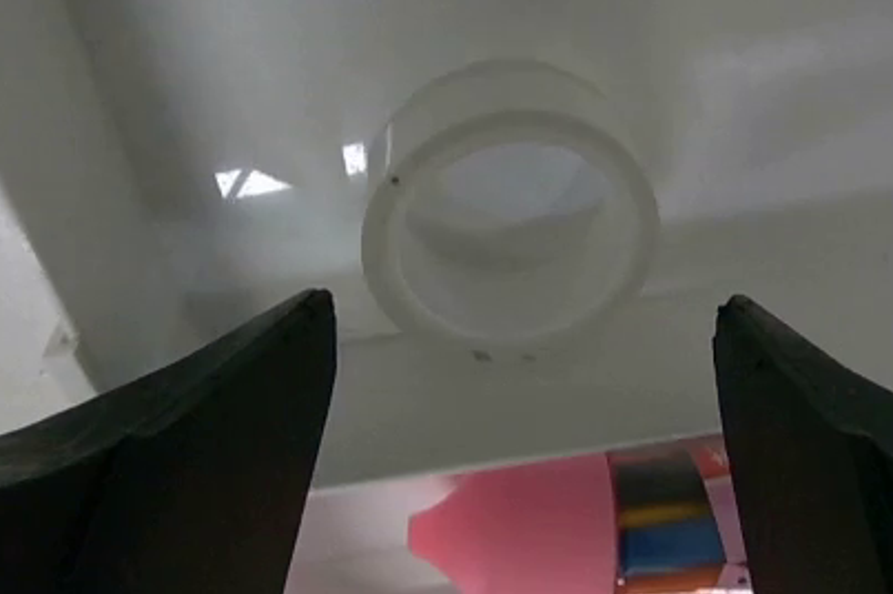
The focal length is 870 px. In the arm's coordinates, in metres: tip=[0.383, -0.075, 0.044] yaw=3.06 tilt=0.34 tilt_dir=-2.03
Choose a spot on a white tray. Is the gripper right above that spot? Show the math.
White tray: pixel (891, 9)
Going straight down, the gripper lands at: (511, 237)
Error right in the picture ≈ 0.068 m
Error up in the picture ≈ 0.043 m
Picture right, in the arm's axes = (cos(yaw), sin(yaw)) = (cos(3.06), sin(3.06)) = (-0.997, 0.082)
Picture up, in the arm's axes = (-sin(yaw), cos(yaw)) = (-0.082, -0.997)
Move = error right * picture right + error up * picture up = 0.068 * (-0.997, 0.082) + 0.043 * (-0.082, -0.997) = (-0.071, -0.037) m
Target = tip + move = (0.383, -0.075) + (-0.071, -0.037) = (0.312, -0.112) m
Distance to move = sqrt((-0.071)^2 + (-0.037)^2) = 0.080 m
Lined up (within 0.02 m)? 0.080 >= 0.02, so no
